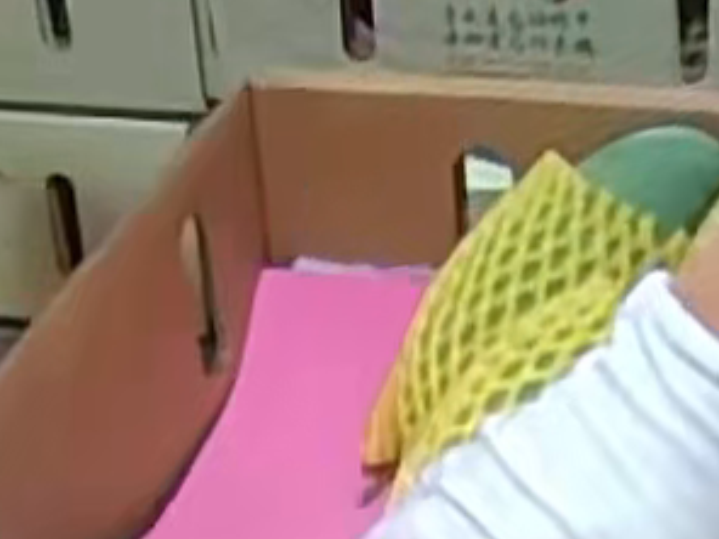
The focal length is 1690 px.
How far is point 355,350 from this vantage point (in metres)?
0.61

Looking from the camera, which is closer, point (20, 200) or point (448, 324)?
point (448, 324)

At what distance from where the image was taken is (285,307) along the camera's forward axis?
0.60 meters

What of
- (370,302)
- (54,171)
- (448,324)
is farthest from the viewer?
(54,171)

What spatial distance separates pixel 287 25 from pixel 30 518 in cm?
28.7

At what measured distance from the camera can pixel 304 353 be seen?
60.1 centimetres

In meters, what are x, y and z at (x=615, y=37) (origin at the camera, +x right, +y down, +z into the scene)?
(0.113, -0.102, 0.734)

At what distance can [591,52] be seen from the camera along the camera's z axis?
73.8 cm

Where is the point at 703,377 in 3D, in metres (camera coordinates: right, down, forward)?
(0.075, 0.024, 0.364)

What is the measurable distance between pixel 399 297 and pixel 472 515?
0.24 metres

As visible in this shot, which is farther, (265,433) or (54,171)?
(54,171)

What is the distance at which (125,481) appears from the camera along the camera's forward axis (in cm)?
60.0

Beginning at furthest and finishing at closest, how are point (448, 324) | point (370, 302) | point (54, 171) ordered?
point (54, 171)
point (370, 302)
point (448, 324)

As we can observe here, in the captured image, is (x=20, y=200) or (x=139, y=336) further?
(x=20, y=200)

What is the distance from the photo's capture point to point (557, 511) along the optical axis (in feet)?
1.23

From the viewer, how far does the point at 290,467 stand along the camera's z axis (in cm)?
57.2

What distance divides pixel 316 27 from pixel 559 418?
424mm

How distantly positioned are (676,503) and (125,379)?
0.25 metres

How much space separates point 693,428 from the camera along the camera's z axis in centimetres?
36.5

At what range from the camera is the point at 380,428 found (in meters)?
0.57

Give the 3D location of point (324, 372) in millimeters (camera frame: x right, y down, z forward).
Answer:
(-12, 36, 603)

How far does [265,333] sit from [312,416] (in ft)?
0.11

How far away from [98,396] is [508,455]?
0.21 metres
